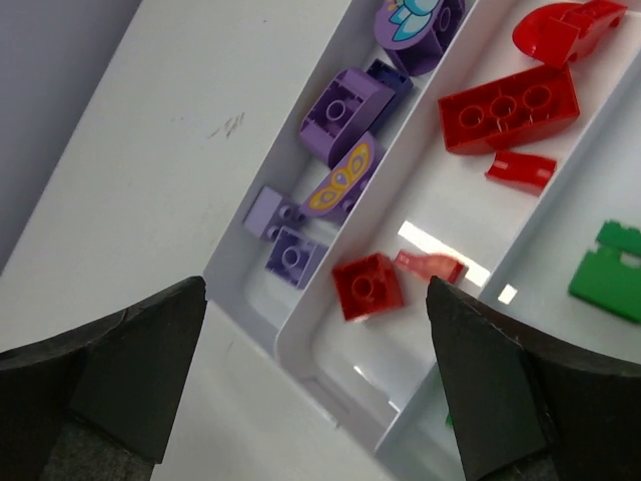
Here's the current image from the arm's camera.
> will need to grip the small red brick at pixel (368,288), how wide is it
I need it in mm. A rough figure will do.
36 mm.
> How far back from the lens is the green brick at pixel (606,276)? I need it in mm. A rough figure will do.
162 mm.
> Compute the norm of the vector from the small red brick at pixel (368,288) to the green brick at pixel (606,276). I need it in mm. A rough figure will do.
116 mm.
